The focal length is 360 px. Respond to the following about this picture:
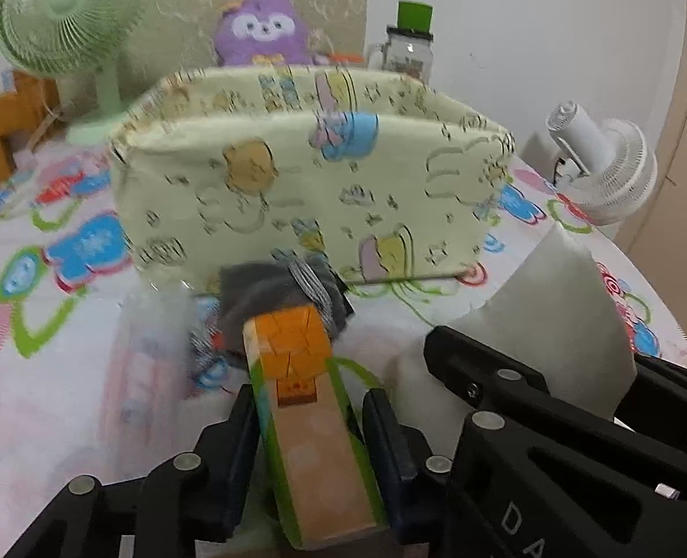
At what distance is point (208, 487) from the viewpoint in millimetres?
66

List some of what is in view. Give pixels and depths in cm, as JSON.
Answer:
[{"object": "yellow fabric box", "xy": [306, 188], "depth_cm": 15.0}, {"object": "grey pouch", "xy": [282, 287], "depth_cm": 15.0}, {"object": "orange-green packet", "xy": [306, 408], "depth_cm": 9.2}]

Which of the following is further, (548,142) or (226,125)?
(548,142)

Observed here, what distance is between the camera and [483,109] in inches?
26.82

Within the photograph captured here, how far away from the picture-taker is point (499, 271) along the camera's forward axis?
235 mm

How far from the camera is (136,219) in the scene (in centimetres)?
13.5

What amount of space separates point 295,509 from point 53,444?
12.5 centimetres

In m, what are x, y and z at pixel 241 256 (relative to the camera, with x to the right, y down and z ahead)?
(-0.048, -0.011, 0.165)

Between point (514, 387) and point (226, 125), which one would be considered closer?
point (514, 387)

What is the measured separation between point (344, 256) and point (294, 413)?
10.5 cm

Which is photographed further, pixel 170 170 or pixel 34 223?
pixel 34 223

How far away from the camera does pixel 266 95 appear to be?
245mm

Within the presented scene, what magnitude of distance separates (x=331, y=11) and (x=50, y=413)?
65.6 centimetres

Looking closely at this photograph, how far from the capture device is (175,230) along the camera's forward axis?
0.144m

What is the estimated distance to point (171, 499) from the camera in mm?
56

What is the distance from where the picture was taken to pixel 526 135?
0.749 metres

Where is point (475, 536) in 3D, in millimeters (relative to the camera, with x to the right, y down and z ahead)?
(26, 46, 50)

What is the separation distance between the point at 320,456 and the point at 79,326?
0.161 meters
